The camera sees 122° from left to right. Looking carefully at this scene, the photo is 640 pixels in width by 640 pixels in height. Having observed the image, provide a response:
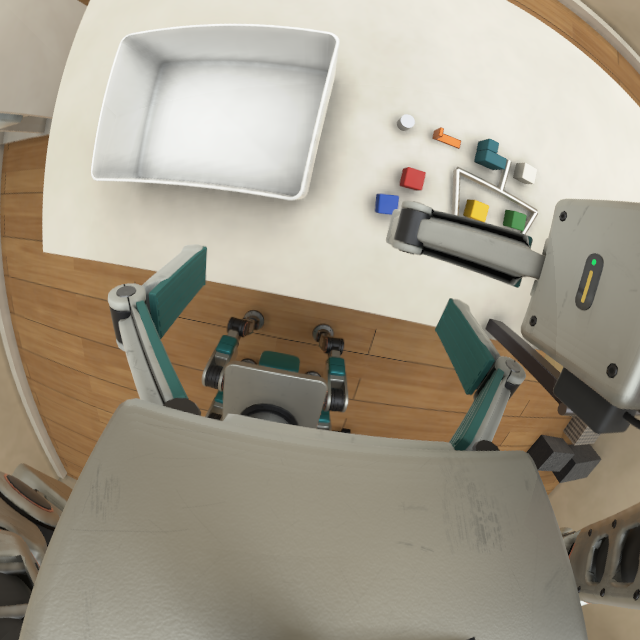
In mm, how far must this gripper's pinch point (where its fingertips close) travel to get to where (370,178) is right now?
331

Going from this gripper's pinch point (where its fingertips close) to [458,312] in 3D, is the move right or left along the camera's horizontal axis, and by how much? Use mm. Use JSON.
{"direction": "right", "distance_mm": 73}

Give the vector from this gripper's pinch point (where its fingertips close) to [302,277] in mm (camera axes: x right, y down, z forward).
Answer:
(-34, -51, 317)

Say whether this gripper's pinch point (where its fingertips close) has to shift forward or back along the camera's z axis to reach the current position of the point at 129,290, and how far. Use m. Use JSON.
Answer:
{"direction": "back", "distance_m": 0.066}

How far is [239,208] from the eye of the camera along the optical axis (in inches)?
17.43

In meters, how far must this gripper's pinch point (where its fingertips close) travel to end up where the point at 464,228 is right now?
0.082

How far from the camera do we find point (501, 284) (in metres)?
0.491

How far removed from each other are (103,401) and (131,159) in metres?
1.863

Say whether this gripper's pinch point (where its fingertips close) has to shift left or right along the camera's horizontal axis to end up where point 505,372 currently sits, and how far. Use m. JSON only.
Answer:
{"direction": "right", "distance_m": 0.078}

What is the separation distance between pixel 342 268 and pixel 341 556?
465mm

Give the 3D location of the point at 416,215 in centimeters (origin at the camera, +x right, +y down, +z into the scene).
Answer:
(4.8, -5.2, 13.8)

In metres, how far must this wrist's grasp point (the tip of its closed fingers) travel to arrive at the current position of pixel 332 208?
0.314

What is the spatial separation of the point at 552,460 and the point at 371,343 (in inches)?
69.72

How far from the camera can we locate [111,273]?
4.152 ft

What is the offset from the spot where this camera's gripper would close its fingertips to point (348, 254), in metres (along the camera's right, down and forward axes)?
(0.041, -0.087, 0.302)

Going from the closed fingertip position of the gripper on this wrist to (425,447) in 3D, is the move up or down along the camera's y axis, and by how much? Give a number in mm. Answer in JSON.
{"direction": "down", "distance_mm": 47}

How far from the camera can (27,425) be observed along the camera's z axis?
1.614 m

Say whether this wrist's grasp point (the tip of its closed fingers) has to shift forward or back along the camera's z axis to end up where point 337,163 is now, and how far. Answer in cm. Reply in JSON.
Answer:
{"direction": "forward", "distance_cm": 24.5}

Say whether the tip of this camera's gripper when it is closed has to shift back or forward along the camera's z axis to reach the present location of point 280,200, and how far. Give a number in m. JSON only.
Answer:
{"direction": "forward", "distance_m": 0.267}

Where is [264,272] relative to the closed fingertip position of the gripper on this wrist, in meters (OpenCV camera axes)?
(-0.096, -0.060, 0.314)
